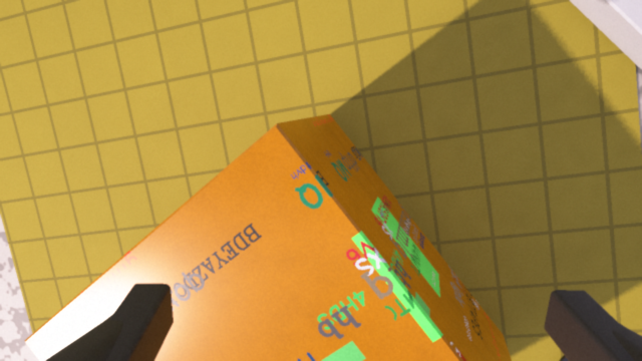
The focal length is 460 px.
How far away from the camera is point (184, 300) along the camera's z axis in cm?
15.5

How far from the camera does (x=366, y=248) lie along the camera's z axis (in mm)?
138

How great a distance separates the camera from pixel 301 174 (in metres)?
0.138

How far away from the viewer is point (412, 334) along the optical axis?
0.139 metres

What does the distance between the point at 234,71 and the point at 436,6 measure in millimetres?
97

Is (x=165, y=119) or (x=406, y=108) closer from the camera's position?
(x=406, y=108)

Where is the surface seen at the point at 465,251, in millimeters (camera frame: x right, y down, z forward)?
(67, 33, 212)

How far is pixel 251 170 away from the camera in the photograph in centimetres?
14.1

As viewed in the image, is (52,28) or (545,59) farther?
(52,28)

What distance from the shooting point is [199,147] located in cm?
23.2

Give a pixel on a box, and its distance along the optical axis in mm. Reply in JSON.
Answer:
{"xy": [293, 267], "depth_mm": 144}

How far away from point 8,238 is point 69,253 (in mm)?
41

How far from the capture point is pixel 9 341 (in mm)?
284

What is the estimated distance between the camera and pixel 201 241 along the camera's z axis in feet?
0.490

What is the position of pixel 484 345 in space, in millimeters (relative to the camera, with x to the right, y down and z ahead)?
(60, 61, 171)

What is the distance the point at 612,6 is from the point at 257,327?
0.538 feet

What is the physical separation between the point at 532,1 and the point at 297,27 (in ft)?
0.327

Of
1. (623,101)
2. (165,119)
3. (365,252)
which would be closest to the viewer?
(365,252)
